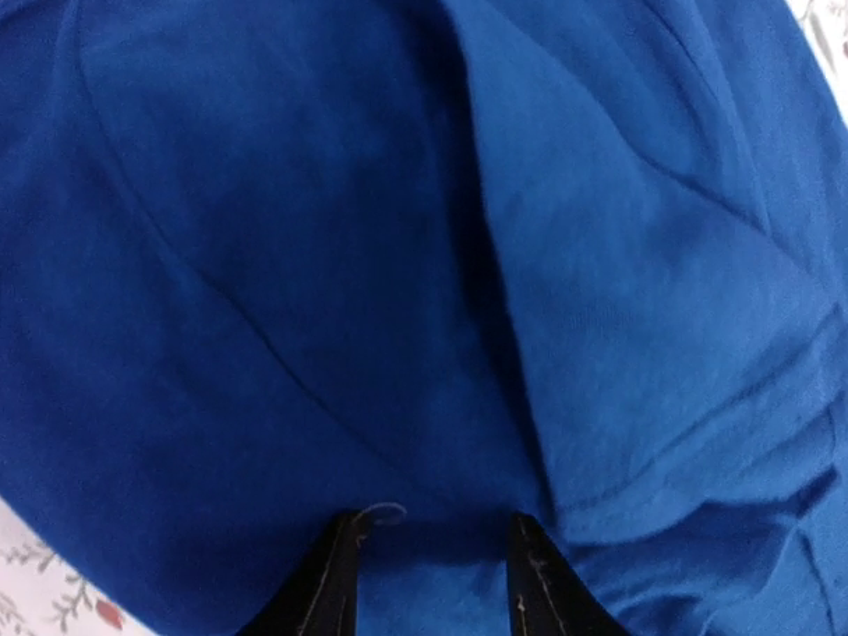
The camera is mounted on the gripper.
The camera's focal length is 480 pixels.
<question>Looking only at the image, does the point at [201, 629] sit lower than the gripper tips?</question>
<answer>yes</answer>
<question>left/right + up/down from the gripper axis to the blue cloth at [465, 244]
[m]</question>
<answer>0.007 meters right, then 0.055 meters up</answer>
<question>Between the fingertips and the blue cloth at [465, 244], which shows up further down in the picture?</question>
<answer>the fingertips</answer>
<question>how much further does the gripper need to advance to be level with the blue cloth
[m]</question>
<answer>0.029 meters</answer>
